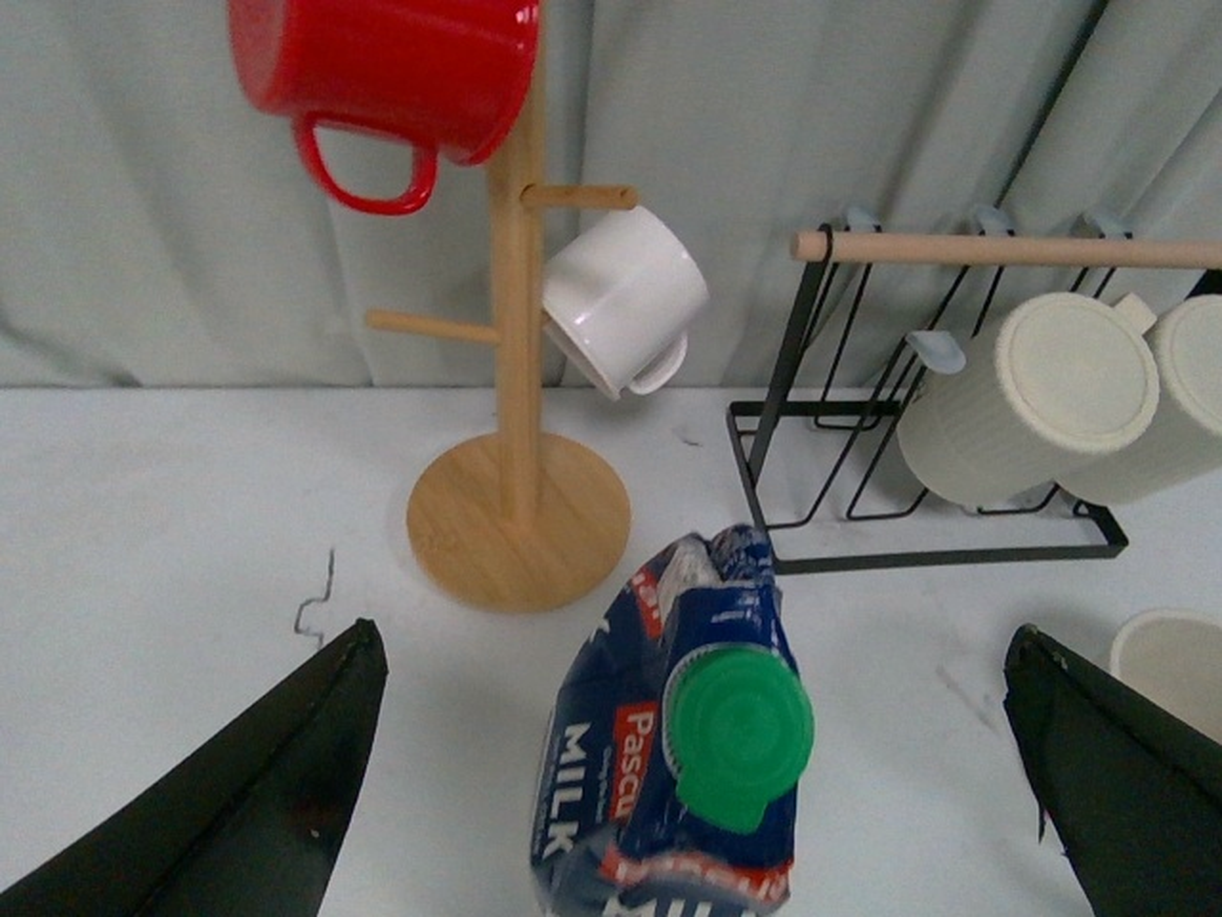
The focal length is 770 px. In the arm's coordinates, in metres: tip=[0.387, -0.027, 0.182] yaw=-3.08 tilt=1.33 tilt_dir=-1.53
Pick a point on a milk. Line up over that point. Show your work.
Milk: at (659, 767)
Going straight down, the gripper lands at: (608, 867)
Error right in the image ≈ 0.009 m
Error up in the image ≈ 0.013 m
Image right, in the arm's axes = (cos(yaw), sin(yaw)) = (cos(-3.08), sin(-3.08)) = (-0.998, -0.062)
Image up, in the arm's axes = (-sin(yaw), cos(yaw)) = (0.062, -0.998)
Move = error right · image right + error up · image up = 0.009 · (-0.998, -0.062) + 0.013 · (0.062, -0.998) = (-0.008, -0.014) m
New position = tip + move = (0.387, -0.027) + (-0.008, -0.014) = (0.379, -0.041) m
Length of the move = √((-0.008)² + (-0.014)²) = 0.016 m
Lined up already (within 0.02 m)? 0.016 < 0.02, so yes
